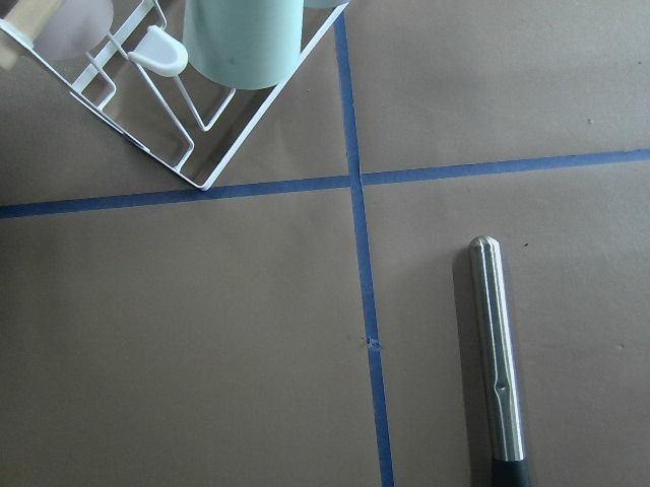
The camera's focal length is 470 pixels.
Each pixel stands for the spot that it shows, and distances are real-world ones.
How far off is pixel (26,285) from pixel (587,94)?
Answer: 48.8cm
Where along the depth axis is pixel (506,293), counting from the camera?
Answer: 38.7cm
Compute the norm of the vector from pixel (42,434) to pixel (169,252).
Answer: 17.0cm
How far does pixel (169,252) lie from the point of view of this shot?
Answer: 37.8cm
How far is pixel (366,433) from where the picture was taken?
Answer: 37.6cm
